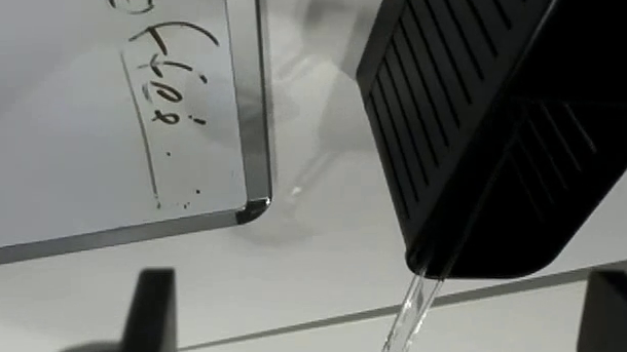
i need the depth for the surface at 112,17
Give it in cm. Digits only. 30.0
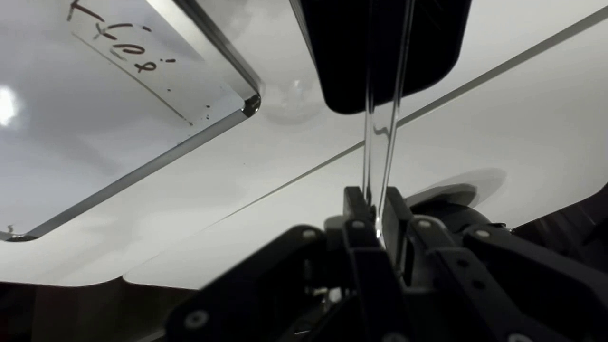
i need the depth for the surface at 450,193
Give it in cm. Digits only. 64.4
